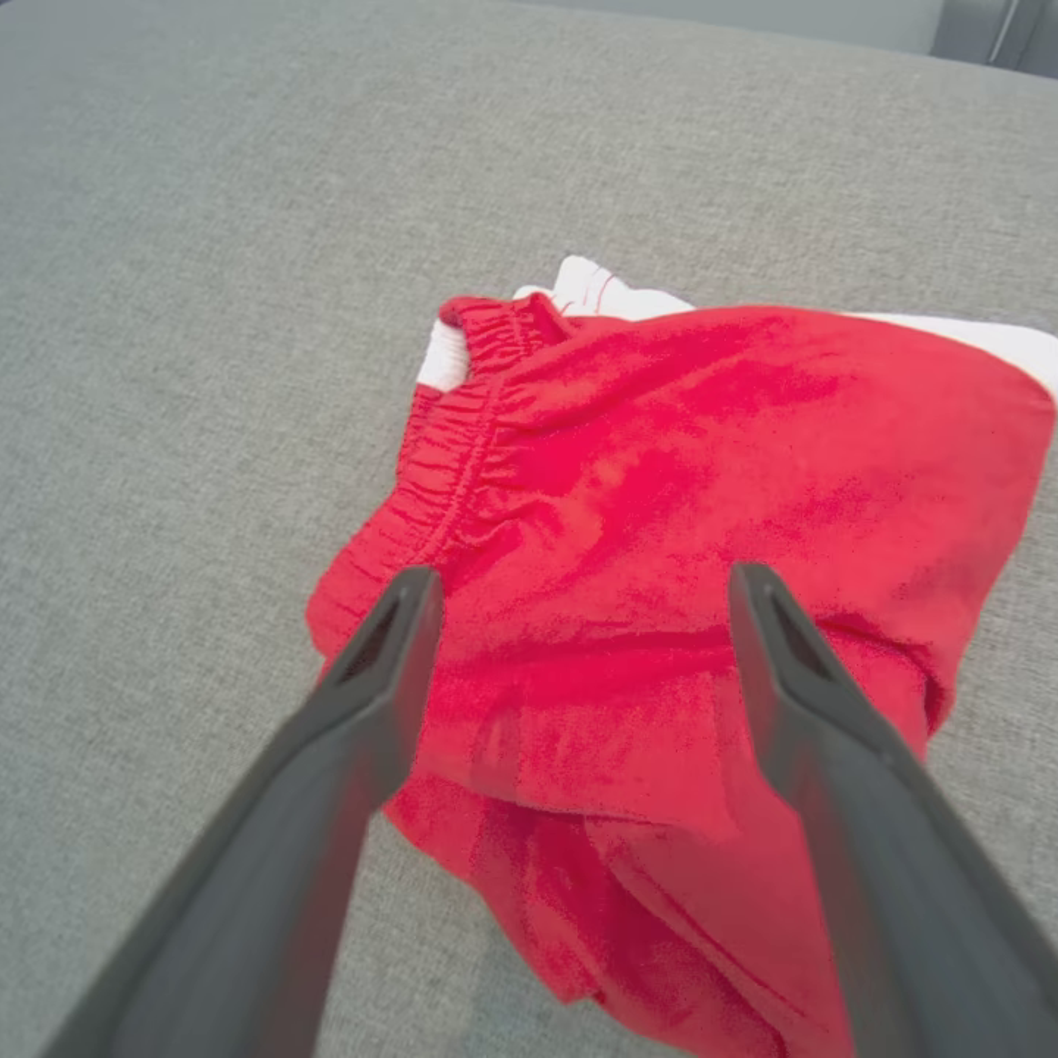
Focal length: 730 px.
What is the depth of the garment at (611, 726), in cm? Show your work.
Physical span ≈ 16.0 cm
Edges: (532, 967), (751, 308)
Apparent span = sqrt((751 - 532)^2 + (967 - 308)^2) = 694 px
Depth = focal length * physical span / apparent span = 730 * 16.0 / 694 = 16.8 cm
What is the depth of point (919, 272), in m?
0.234
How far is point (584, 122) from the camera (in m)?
0.284
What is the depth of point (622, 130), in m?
0.279
